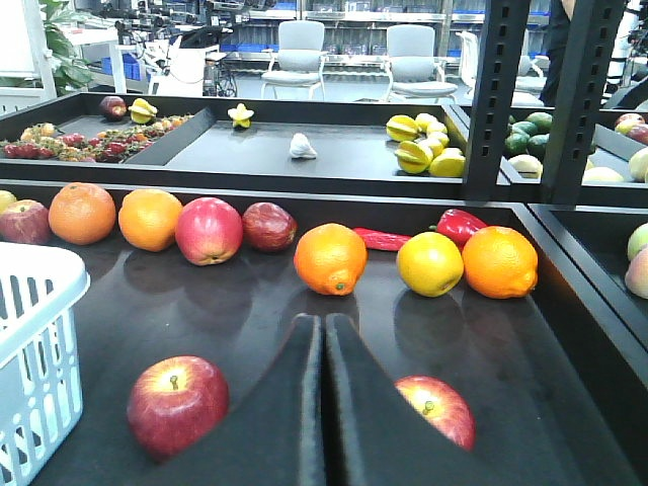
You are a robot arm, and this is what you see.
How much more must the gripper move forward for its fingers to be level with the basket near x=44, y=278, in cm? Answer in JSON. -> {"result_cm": 28.2}
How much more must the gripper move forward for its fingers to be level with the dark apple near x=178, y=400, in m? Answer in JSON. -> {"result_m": 0.208}
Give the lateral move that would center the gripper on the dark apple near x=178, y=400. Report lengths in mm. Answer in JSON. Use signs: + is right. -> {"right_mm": -109}
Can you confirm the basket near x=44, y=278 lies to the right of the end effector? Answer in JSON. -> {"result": false}
